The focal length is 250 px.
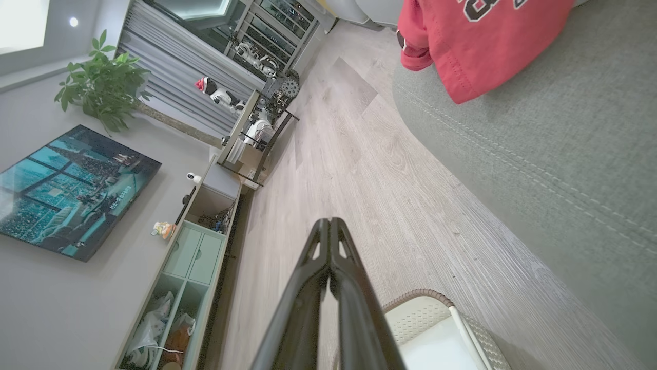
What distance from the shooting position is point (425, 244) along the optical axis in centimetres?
64.1

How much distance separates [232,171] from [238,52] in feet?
4.97

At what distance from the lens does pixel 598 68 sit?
147mm

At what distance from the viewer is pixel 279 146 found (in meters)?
2.59

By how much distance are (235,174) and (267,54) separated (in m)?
1.72

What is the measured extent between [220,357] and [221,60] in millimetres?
3324

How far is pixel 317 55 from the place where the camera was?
3046 millimetres

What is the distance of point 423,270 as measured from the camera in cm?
61.5

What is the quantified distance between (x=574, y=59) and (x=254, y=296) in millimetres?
1565

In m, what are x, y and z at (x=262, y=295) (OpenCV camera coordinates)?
(-0.341, 0.578, 1.352)

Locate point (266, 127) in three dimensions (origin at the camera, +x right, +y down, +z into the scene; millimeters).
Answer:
(-722, -681, 3022)

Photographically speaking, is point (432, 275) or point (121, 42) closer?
point (432, 275)

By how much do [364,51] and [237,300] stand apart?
1.81 metres

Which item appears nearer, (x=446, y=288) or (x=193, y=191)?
(x=446, y=288)

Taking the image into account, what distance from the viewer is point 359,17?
5.135 ft

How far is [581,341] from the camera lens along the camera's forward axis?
0.35m

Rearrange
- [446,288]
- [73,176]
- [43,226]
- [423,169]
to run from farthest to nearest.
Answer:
[73,176] → [43,226] → [423,169] → [446,288]

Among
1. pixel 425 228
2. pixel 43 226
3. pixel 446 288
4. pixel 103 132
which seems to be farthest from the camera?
pixel 103 132

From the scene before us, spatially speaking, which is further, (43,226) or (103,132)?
(103,132)

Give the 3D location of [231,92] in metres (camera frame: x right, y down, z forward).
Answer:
(-1.299, -1.260, 3.474)

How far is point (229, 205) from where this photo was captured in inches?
92.66

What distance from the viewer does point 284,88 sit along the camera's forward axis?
308.8 cm

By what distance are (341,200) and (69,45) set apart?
12.259 ft
